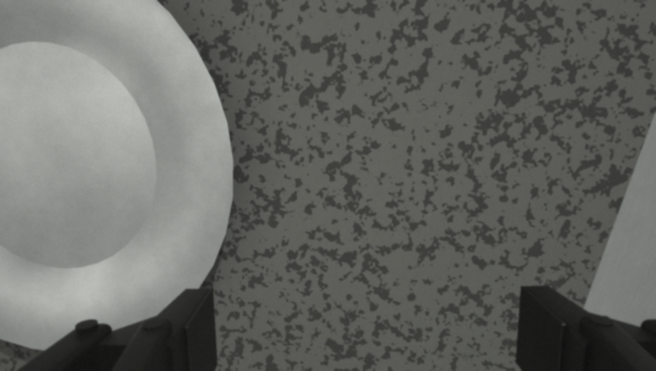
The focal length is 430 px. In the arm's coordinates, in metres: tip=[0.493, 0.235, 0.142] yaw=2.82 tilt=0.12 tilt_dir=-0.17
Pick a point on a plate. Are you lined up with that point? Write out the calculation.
Plate: pixel (104, 165)
Going straight down, the gripper lands at: (374, 218)
Error right in the picture ≈ -0.157 m
Error up in the picture ≈ 0.030 m
Picture right, in the arm's axes = (cos(yaw), sin(yaw)) = (cos(2.82), sin(2.82)) = (-0.949, 0.316)
Picture up, in the arm's axes = (-sin(yaw), cos(yaw)) = (-0.316, -0.949)
Move = error right * picture right + error up * picture up = -0.157 * (-0.949, 0.316) + 0.030 * (-0.316, -0.949) = (0.140, -0.078) m
Target = tip + move = (0.493, 0.235) + (0.140, -0.078) = (0.633, 0.157) m
Distance to move = sqrt(0.140^2 + (-0.078)^2) = 0.160 m
Lined up (within 0.02 m)? 0.160 >= 0.02, so no
